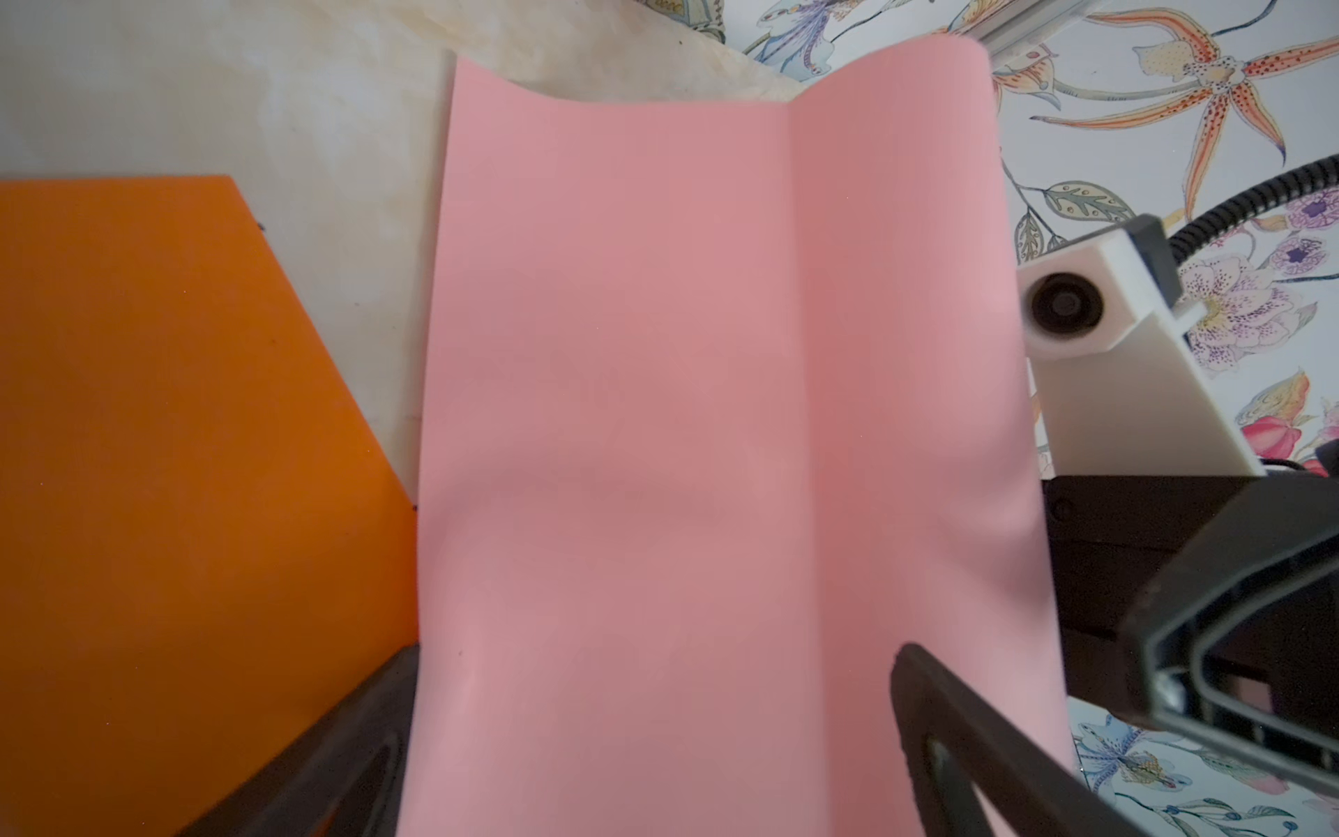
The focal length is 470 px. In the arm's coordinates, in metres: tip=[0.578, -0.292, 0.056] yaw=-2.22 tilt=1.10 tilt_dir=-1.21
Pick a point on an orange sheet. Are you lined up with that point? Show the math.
Orange sheet: pixel (206, 513)
Where the gripper would land, going straight down: (557, 660)
Gap right in the picture ≈ -0.074 m
Gap up in the picture ≈ 0.026 m
Picture right, in the arm's axes = (cos(yaw), sin(yaw)) = (cos(-2.22), sin(-2.22)) = (-0.605, -0.797)
Picture up, in the arm's axes = (-sin(yaw), cos(yaw)) = (0.797, -0.605)
Move = gap right × picture right + gap up × picture up = -0.074 × (-0.605, -0.797) + 0.026 × (0.797, -0.605) = (0.065, 0.043) m
Target = tip + move = (0.578, -0.292) + (0.065, 0.043) = (0.643, -0.249) m
Distance to move = √(0.065² + 0.043²) = 0.078 m
Lined up (within 0.02 m)? 0.078 ≥ 0.02, so no
